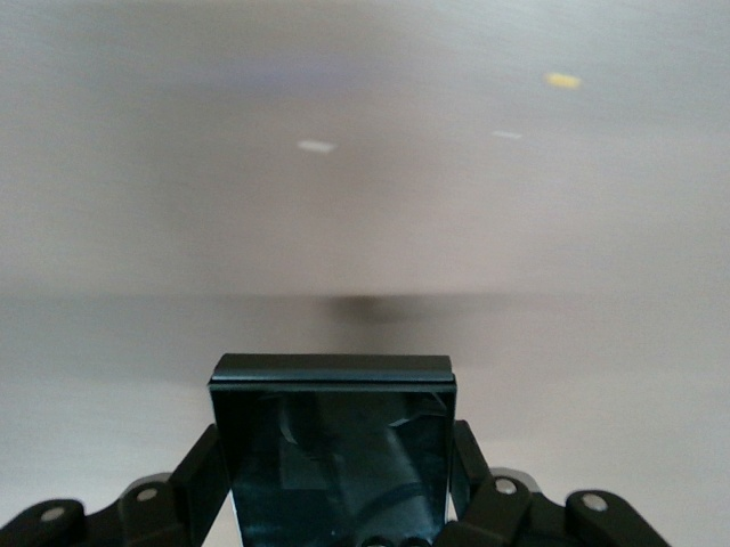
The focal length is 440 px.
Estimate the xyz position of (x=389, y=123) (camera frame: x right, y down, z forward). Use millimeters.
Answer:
(7, -49, 142)

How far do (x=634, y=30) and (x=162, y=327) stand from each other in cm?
19.5

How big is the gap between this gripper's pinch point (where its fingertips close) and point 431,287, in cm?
6.6

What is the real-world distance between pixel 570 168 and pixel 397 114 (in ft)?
0.203

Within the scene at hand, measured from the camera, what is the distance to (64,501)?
0.105 meters

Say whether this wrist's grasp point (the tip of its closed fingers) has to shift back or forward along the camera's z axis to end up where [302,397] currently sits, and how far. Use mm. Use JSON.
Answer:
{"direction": "back", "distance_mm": 33}

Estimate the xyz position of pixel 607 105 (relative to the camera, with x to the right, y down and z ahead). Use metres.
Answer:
(0.076, -0.054, 0.139)

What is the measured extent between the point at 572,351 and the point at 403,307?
0.251 ft

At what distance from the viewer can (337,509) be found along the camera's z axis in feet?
0.482

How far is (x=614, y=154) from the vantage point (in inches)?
5.78

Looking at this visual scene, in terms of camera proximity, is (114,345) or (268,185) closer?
(268,185)

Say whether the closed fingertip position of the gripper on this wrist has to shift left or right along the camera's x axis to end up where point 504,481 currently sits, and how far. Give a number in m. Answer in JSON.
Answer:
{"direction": "right", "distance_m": 0.045}

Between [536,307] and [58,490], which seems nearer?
[536,307]

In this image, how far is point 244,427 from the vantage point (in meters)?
0.135

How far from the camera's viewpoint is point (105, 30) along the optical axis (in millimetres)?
129

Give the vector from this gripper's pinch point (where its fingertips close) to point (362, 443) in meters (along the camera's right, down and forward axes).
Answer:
(0.009, -0.007, -0.027)

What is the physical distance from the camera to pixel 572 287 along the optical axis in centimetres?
17.2

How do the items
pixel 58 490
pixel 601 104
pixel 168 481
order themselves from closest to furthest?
1. pixel 168 481
2. pixel 601 104
3. pixel 58 490

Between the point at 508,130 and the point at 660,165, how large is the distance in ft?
0.181

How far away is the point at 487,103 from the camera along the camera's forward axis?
13.9cm

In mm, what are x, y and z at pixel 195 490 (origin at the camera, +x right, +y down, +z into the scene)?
(-48, 60, 121)

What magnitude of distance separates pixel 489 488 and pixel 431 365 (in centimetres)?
3.8

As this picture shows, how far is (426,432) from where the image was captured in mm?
134

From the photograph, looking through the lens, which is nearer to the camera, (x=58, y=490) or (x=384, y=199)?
(x=384, y=199)

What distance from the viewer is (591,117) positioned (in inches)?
5.57

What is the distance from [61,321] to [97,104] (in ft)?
0.305

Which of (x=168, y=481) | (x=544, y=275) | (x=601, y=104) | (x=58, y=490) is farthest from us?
(x=58, y=490)
